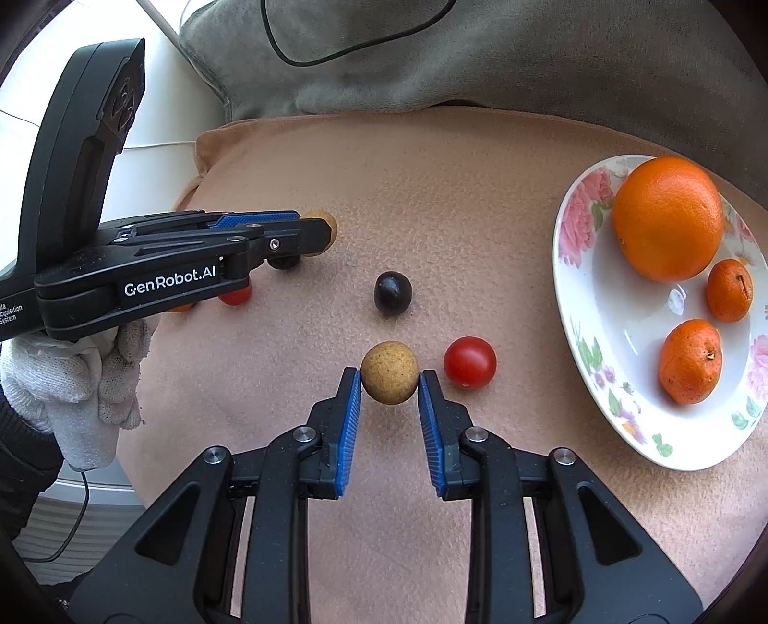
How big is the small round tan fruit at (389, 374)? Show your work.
True size ≈ 2.7 cm
Endpoints: (389, 341), (389, 404)
Size in the image = 404 - 341 = 63 px
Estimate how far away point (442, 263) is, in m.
0.168
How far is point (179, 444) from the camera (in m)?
0.181
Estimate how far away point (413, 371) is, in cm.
11.8
